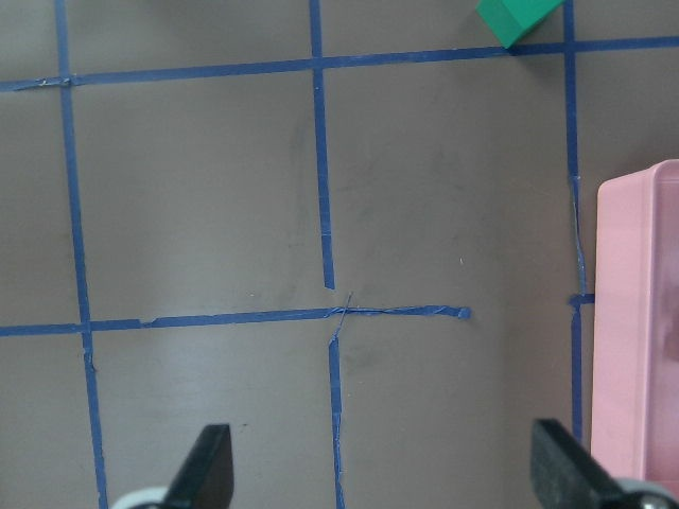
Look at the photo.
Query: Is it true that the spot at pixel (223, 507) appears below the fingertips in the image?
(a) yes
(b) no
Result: (a) yes
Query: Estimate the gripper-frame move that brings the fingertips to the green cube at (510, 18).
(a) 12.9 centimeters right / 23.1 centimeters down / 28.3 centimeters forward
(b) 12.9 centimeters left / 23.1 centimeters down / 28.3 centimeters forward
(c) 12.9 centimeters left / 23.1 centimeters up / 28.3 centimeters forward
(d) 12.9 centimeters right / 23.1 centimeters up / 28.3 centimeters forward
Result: (d) 12.9 centimeters right / 23.1 centimeters up / 28.3 centimeters forward
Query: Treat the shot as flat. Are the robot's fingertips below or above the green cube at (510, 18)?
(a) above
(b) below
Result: (b) below
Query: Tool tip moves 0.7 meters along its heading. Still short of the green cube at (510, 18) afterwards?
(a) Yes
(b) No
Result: (b) No
